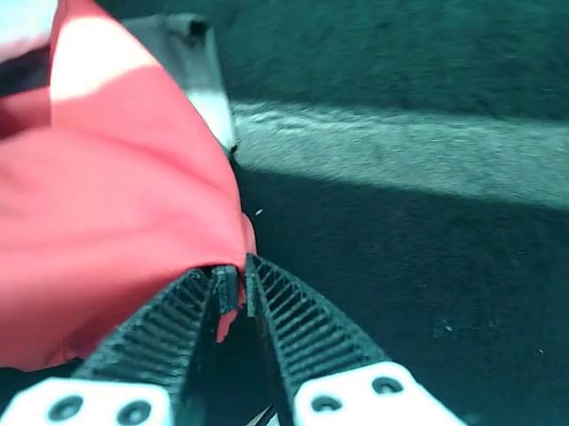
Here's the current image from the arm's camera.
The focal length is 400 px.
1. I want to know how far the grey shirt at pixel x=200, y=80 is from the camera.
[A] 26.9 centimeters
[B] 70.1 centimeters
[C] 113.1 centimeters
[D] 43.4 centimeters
A
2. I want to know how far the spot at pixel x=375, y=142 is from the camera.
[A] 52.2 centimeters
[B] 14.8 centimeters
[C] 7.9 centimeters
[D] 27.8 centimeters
D
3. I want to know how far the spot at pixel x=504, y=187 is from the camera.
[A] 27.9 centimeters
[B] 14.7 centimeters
A
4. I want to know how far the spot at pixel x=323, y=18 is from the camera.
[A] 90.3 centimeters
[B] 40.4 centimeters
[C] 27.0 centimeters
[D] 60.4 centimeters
C
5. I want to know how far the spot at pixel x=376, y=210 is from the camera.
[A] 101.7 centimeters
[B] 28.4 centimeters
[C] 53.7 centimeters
B
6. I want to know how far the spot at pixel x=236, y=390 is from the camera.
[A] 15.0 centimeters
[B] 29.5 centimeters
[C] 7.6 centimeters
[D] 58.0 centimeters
B
